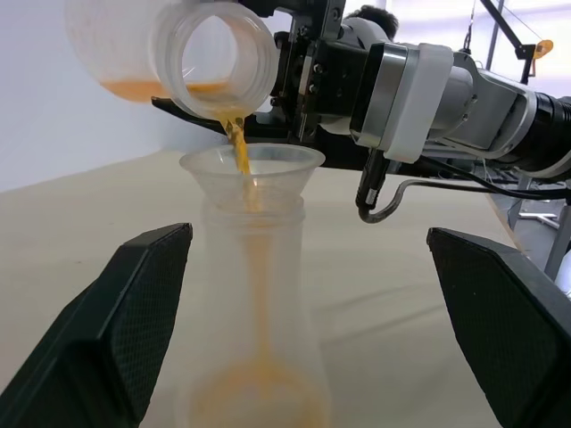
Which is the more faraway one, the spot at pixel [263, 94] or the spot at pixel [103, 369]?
the spot at pixel [263, 94]
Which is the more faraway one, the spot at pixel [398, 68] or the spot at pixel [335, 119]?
the spot at pixel [335, 119]
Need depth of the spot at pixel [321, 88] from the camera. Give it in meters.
0.171 m
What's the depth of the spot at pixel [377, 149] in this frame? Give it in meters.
0.187 m
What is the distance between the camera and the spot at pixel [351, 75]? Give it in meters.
0.169 m
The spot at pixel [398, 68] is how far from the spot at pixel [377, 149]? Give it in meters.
0.043 m
